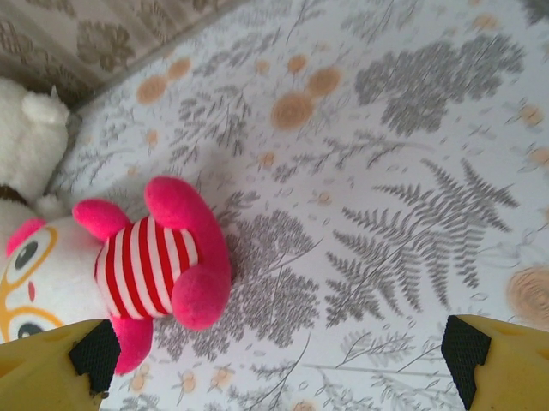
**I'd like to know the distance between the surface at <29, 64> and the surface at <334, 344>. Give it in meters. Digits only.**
0.451

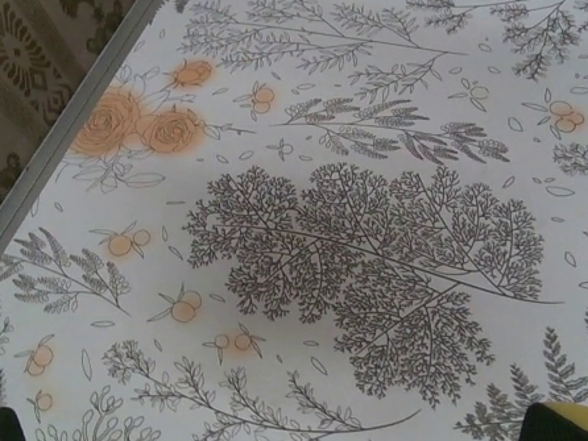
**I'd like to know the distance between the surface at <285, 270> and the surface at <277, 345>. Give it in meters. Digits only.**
0.034

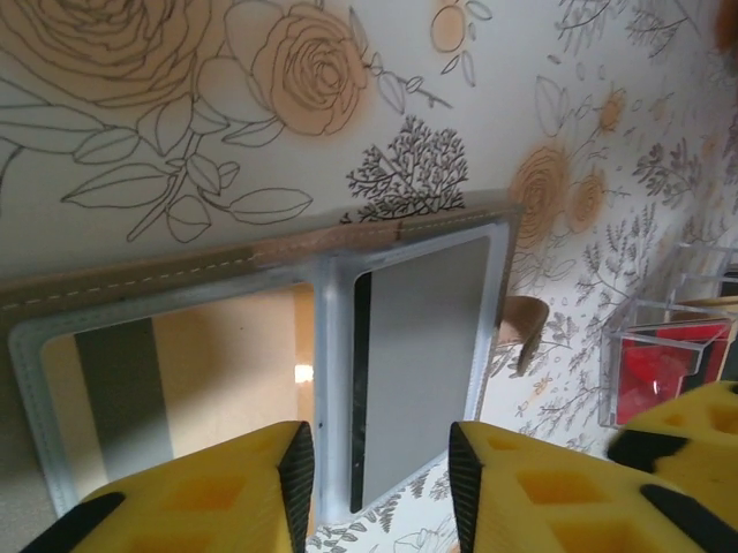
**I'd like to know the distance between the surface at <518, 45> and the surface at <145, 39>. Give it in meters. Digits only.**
0.107

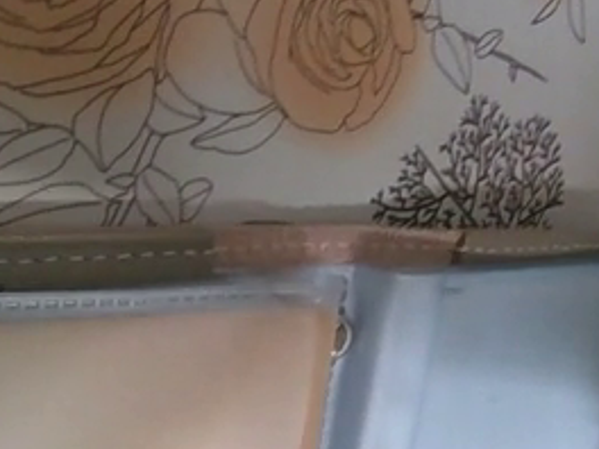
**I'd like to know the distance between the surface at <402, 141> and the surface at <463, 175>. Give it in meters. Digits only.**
0.015

